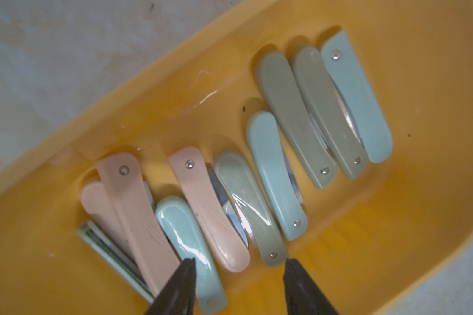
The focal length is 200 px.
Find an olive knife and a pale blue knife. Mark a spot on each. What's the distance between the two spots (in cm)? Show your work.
Olive knife: pixel (254, 209), depth ≈ 14.0 cm
Pale blue knife: pixel (189, 247), depth ≈ 13.5 cm
Difference across the image ≈ 5.0 cm
Depth difference = 14.0 - 13.5 = 0.5 cm
Total distance = sqrt(difference across the image^2 + depth difference^2) = sqrt(5.0^2 + 0.5^2) = 5.0 cm
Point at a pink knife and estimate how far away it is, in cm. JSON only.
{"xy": [214, 219], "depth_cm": 13.7}
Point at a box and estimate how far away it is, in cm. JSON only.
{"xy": [405, 24], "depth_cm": 10.3}
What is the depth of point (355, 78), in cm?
13.6
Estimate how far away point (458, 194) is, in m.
0.124
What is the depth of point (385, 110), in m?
0.146
